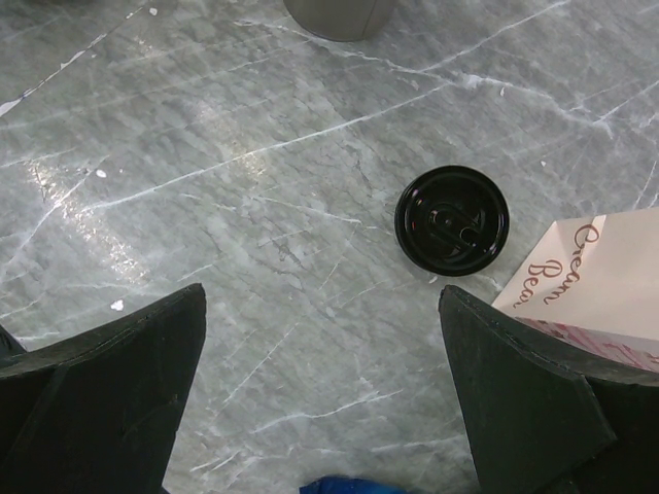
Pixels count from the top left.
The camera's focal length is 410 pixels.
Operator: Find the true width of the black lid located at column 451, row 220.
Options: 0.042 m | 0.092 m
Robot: 0.092 m
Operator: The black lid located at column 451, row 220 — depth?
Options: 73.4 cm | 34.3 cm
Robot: 34.3 cm
